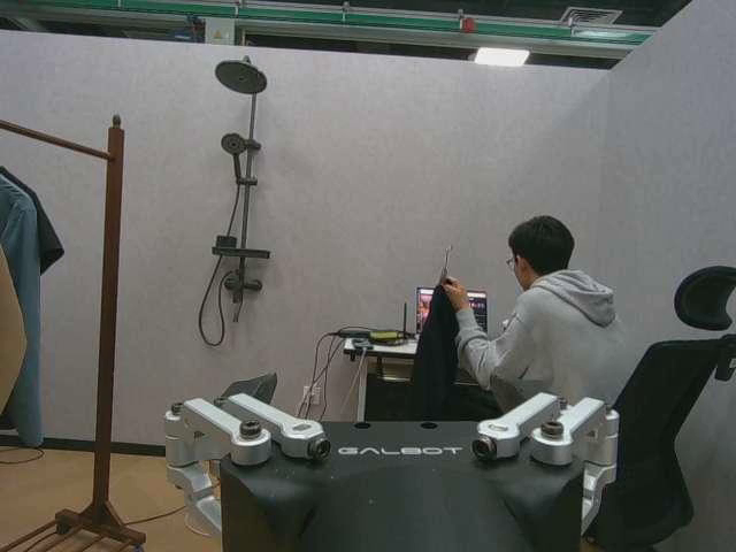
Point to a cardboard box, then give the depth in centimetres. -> not in view
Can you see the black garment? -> yes
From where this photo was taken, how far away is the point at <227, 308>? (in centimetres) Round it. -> 213 centimetres
